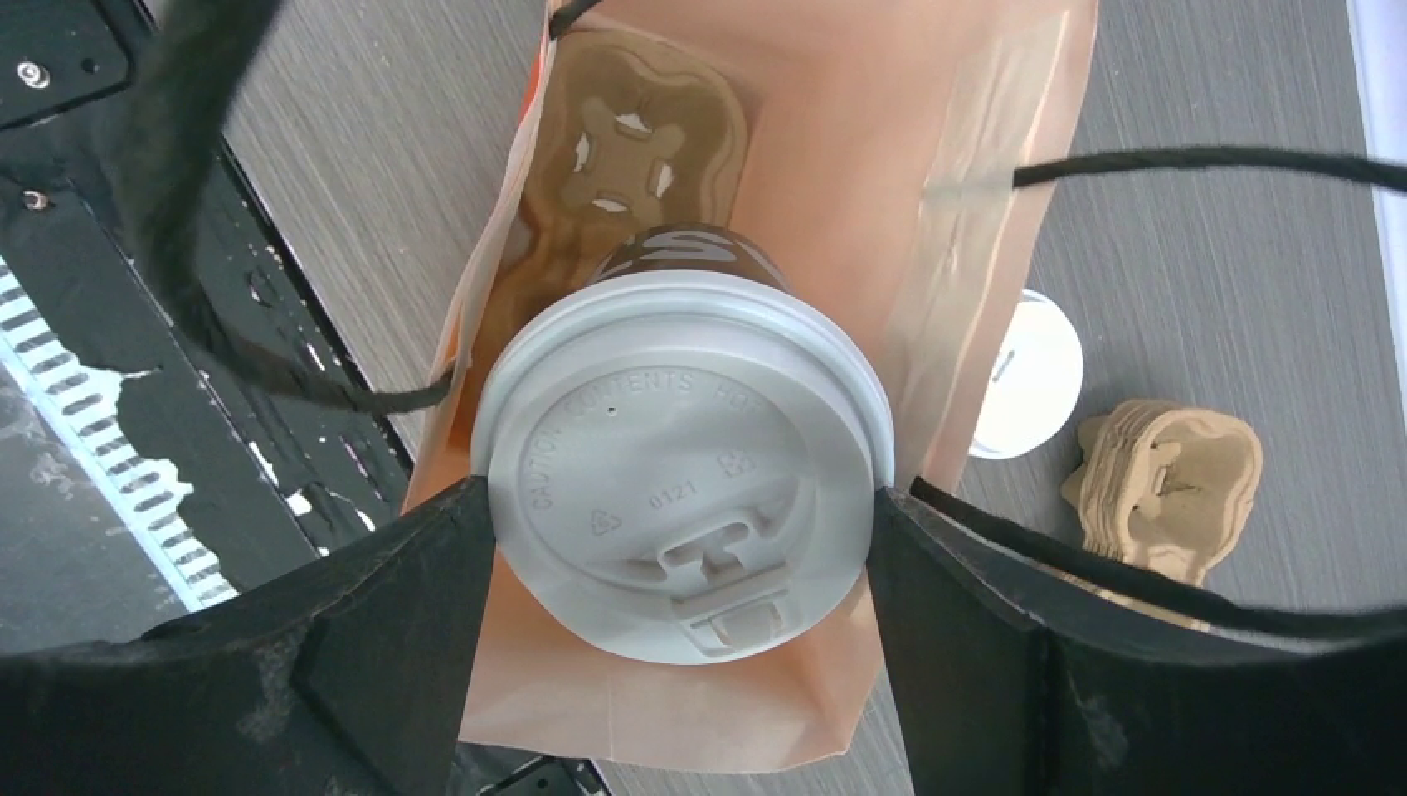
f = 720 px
- I'd like to know the width of the takeout coffee. Answer in a sentence.
- The width of the takeout coffee is 82mm.
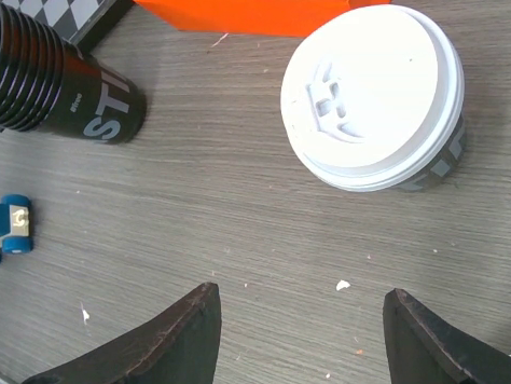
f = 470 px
- I'd like to know the width of the coffee. Answer in a sentence.
- The width of the coffee is 87mm.
